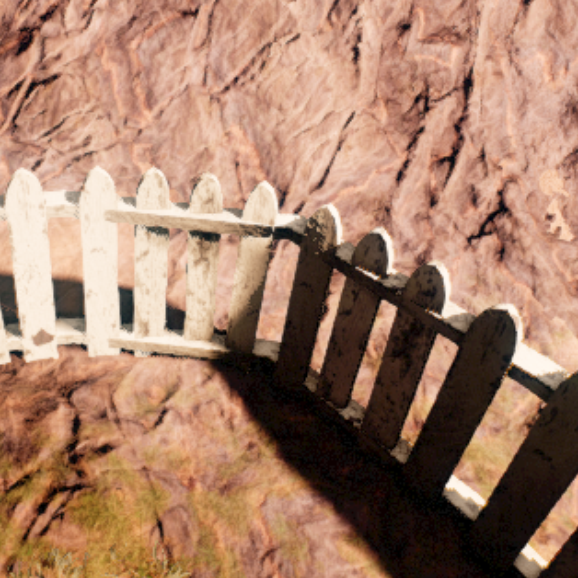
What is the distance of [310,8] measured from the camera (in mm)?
3738

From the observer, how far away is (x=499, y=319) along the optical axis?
6.31 feet

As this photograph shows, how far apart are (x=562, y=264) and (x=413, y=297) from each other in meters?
1.68

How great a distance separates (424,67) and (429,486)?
95.2 inches

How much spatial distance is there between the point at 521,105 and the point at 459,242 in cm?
90

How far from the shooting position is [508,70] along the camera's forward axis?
3580 millimetres

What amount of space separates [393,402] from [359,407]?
11.7 inches

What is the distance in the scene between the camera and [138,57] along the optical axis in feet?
12.8

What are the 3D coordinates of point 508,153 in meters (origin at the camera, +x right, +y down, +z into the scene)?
(1.25, -0.81, 3.57)

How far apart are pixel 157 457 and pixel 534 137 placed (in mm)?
2723

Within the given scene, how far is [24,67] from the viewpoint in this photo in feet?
13.3

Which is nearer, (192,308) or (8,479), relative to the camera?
(8,479)

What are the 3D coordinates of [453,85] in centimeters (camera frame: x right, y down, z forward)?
(98, -125, 361)

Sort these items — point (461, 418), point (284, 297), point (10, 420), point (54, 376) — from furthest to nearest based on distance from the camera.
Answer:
point (284, 297) → point (54, 376) → point (10, 420) → point (461, 418)

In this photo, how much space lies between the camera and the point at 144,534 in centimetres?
224

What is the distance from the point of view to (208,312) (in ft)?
8.80

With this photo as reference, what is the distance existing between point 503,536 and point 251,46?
3023mm

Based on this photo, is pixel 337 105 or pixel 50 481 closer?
pixel 50 481

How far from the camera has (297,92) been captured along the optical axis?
372cm

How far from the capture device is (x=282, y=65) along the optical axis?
3747 mm

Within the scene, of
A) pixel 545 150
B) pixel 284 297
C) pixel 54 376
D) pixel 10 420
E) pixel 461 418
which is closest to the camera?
pixel 461 418

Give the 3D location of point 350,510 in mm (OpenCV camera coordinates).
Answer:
(209, 819, 2465)

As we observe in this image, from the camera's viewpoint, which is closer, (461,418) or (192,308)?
(461,418)
